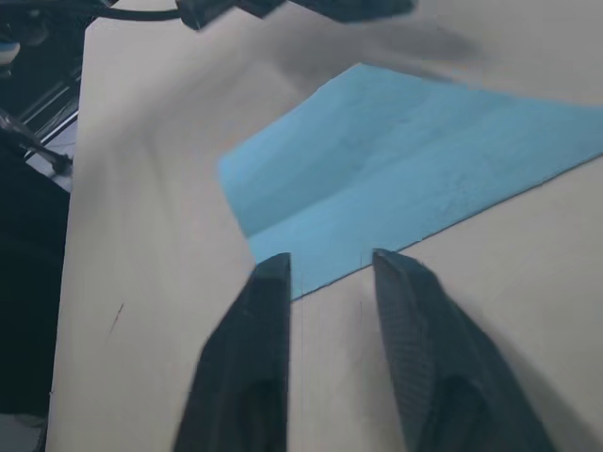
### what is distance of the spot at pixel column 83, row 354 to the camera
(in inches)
Roughly 7.4 inches

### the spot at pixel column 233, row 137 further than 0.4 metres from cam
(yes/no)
No

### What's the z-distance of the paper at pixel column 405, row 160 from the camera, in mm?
Roughly 150 millimetres

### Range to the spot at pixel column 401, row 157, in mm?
Roughly 151 millimetres

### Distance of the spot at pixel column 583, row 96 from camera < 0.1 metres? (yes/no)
No

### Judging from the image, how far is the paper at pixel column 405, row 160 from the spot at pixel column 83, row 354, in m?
Roughly 0.185 metres

